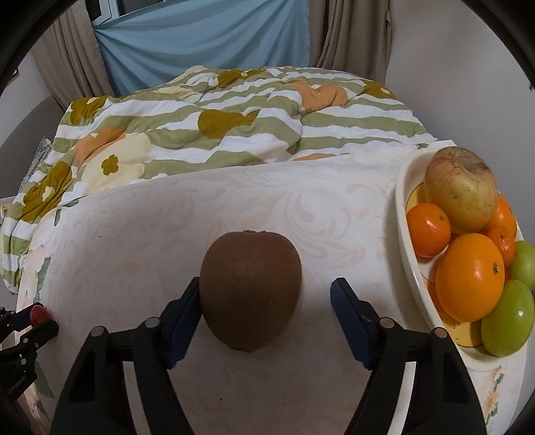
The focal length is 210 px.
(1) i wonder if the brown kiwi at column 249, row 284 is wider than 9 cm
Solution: Nope
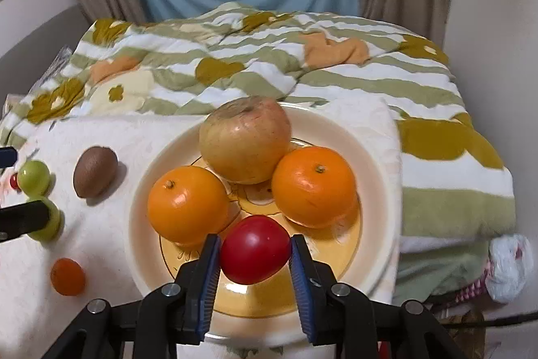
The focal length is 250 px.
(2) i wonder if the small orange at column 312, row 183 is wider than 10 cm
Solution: Nope
